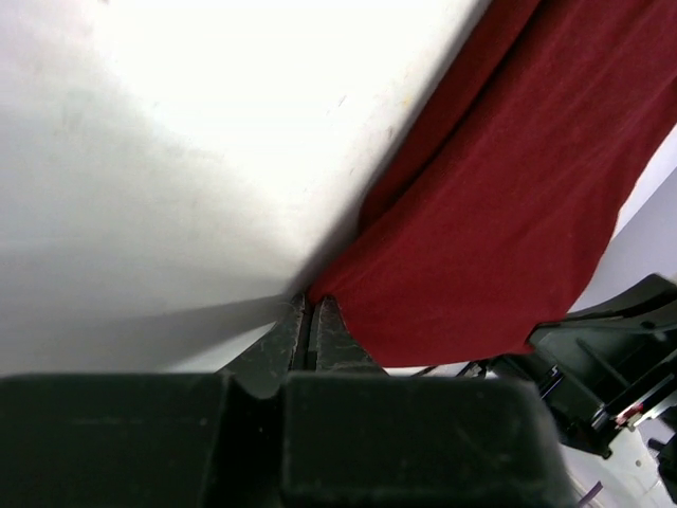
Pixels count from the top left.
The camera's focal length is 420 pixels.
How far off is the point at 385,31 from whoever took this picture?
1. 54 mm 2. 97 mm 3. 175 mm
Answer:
2.
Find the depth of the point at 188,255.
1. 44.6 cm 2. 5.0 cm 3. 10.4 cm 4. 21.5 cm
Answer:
3.
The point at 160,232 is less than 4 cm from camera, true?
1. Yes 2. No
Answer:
2.
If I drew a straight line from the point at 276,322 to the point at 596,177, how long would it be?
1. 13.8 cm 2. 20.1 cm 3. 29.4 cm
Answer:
2.
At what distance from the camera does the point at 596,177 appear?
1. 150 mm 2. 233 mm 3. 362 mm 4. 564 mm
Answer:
2.
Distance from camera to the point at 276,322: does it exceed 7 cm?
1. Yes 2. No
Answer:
1.
